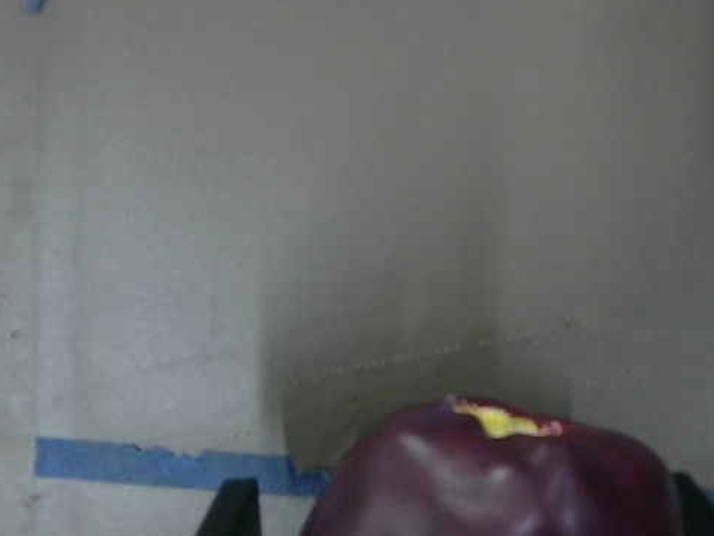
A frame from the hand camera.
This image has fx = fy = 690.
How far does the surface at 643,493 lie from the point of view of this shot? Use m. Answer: roughly 0.131 meters
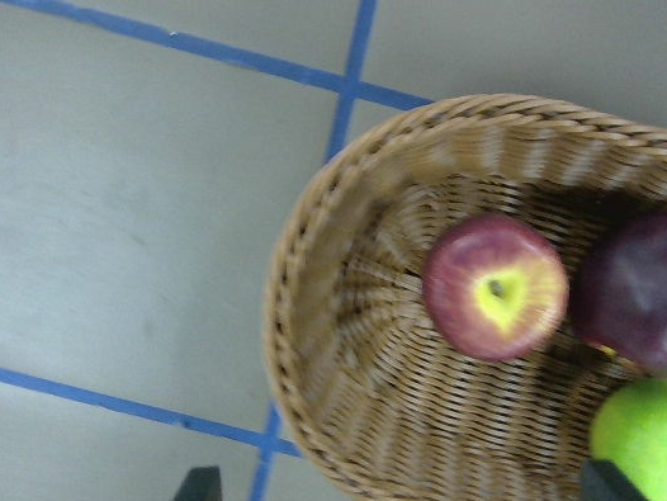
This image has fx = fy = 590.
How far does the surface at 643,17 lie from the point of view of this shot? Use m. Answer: roughly 0.338 meters
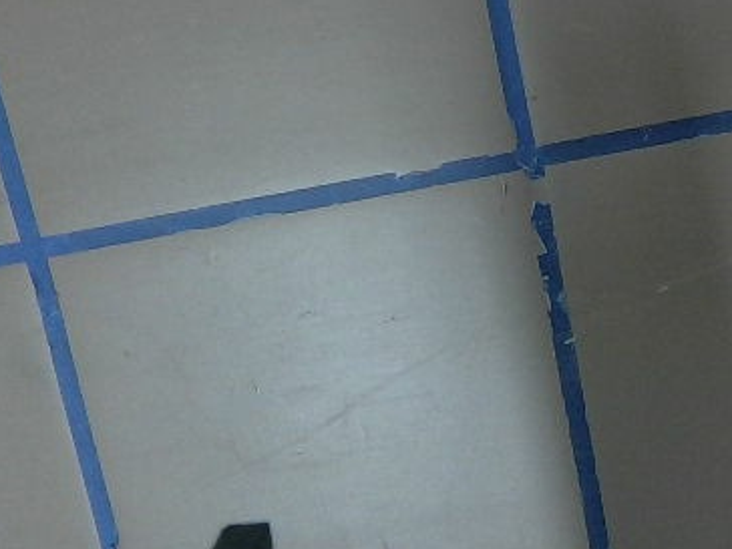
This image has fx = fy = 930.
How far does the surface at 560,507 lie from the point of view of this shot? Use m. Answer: roughly 0.464 meters
